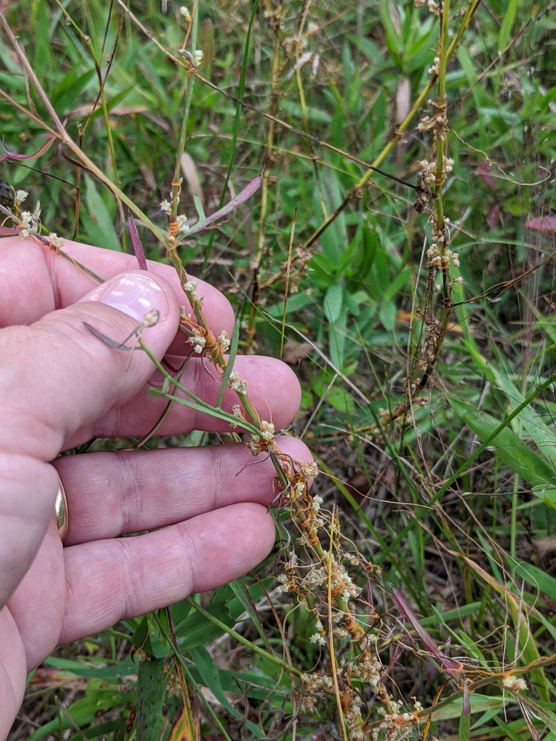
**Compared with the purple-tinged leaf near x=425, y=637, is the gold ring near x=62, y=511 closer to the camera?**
no

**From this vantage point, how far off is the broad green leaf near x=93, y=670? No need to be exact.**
about 24 centimetres

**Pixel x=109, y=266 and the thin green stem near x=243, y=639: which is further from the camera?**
pixel x=109, y=266

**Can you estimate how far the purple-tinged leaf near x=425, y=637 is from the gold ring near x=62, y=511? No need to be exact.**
about 11 centimetres

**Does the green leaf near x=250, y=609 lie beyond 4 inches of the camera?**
yes

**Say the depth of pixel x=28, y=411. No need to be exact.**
about 20 centimetres

